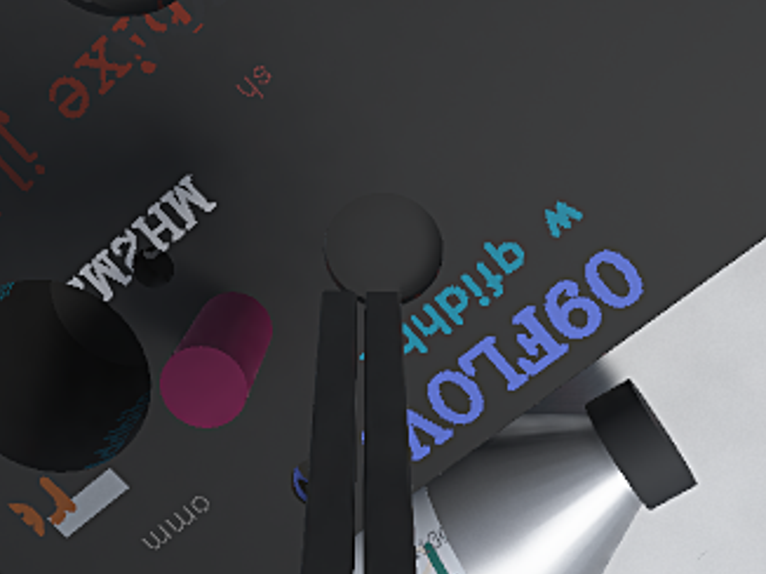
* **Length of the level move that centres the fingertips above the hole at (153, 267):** 45 millimetres
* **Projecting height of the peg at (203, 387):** 28 millimetres
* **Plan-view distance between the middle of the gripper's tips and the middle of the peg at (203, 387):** 36 millimetres
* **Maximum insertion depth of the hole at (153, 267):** 9 millimetres
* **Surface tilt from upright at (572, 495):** 54°
